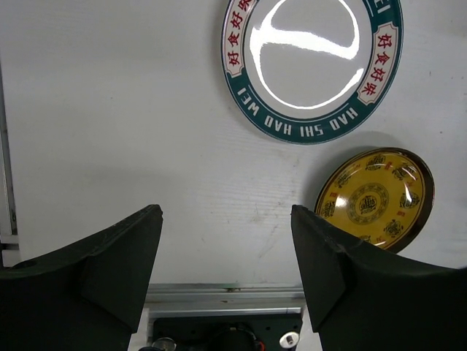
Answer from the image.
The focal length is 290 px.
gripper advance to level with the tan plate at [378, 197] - 0.116 m
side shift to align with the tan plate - 0.177 m to the right
